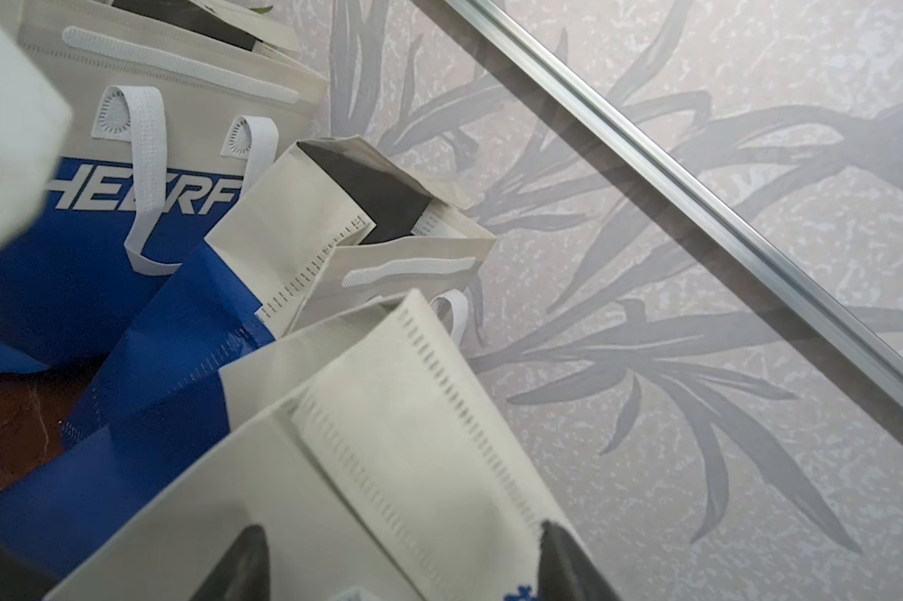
Query: What is the depth gap between the gripper fingertips and the white strap @ column 451, row 297, along the approach direction only?
Result: 233 mm
Query: What lateral correction lines the TCP up with the white strap @ column 451, row 297?
Result: right: 31 mm
